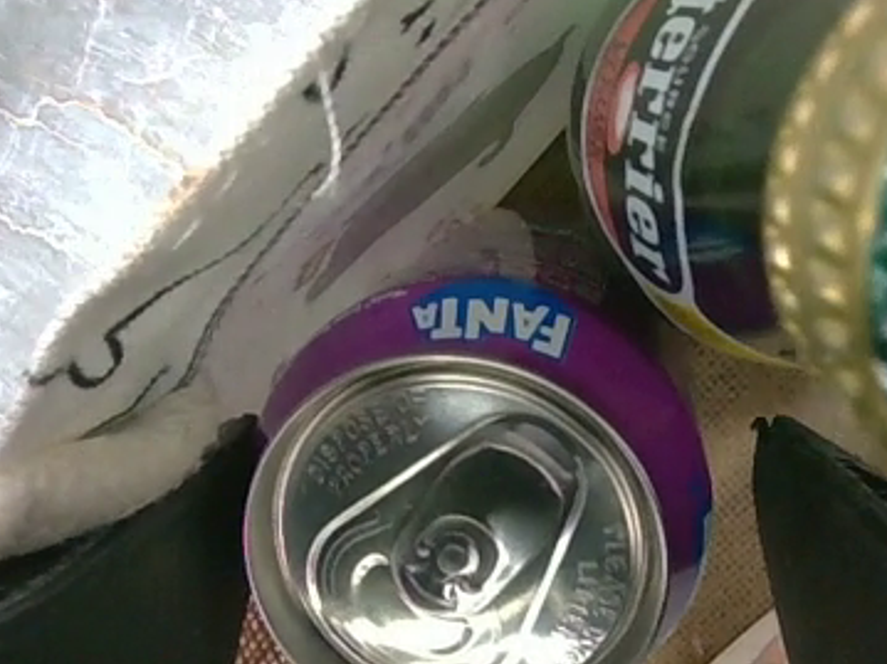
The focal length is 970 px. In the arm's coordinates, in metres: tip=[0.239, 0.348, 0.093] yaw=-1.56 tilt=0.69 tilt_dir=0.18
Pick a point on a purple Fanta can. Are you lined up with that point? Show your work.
Purple Fanta can: pixel (478, 522)
Where the gripper would land if lowered straight down: (506, 450)
Error right in the picture: about 0.001 m
Error up in the picture: about 0.003 m
Picture right, in the arm's axes = (cos(yaw), sin(yaw)) = (cos(-1.56), sin(-1.56)) = (0.011, -1.000)
Picture up, in the arm's axes = (-sin(yaw), cos(yaw)) = (1.000, 0.011)
Move = error right * picture right + error up * picture up = 0.001 * (0.011, -1.000) + 0.003 * (1.000, 0.011) = (0.003, -0.001) m
Goal = tip + move = (0.239, 0.348) + (0.003, -0.001) = (0.242, 0.347) m
Length of the move = sqrt(0.003^2 + (-0.001)^2) = 0.003 m
Lined up (within 0.02 m)? 0.003 < 0.02, so yes
